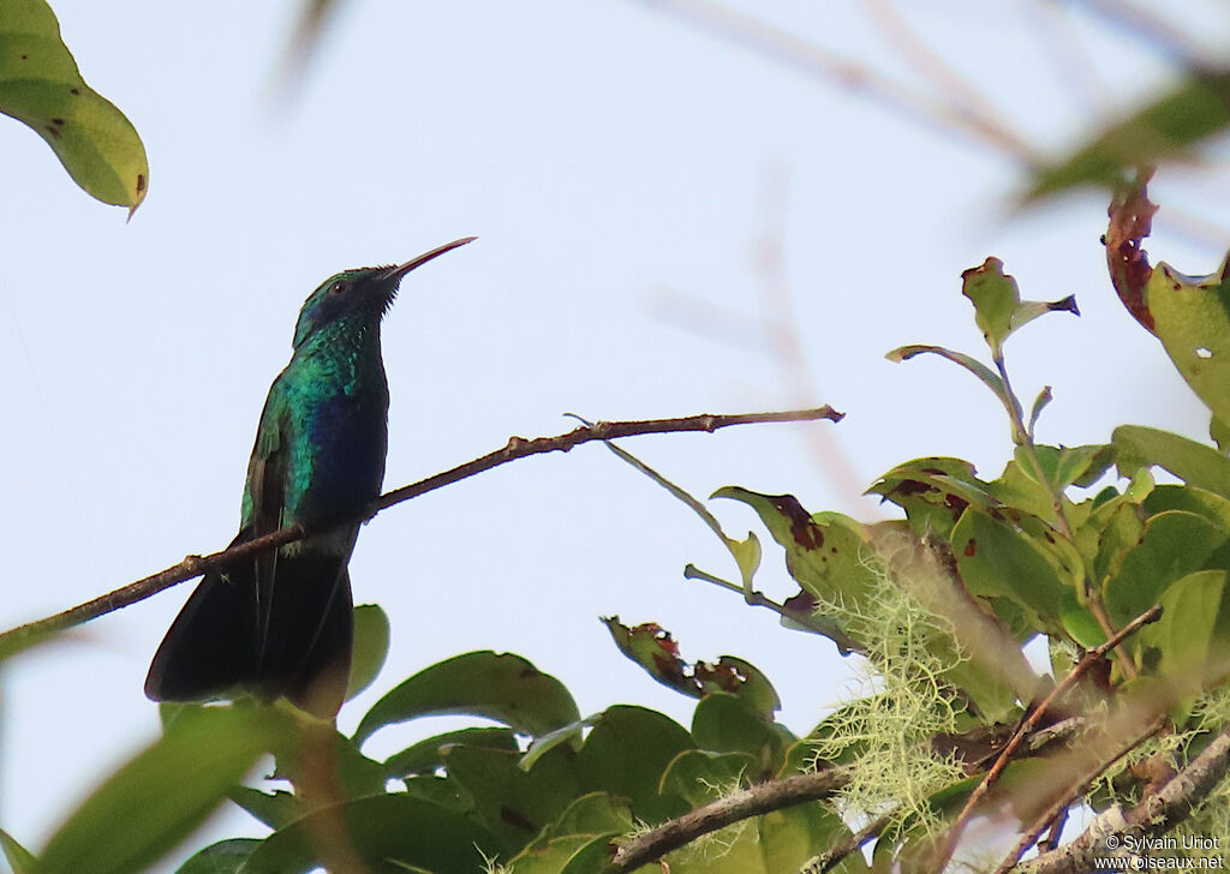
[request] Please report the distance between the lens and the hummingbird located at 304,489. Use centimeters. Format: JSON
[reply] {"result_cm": 51.2}
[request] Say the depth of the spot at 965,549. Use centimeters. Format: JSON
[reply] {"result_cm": 31.9}
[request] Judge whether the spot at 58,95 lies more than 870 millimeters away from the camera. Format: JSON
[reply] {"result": false}
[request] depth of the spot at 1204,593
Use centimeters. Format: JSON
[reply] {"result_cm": 30.3}
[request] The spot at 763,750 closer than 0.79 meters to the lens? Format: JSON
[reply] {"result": true}
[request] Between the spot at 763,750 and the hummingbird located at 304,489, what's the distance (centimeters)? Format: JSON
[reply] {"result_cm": 20.8}
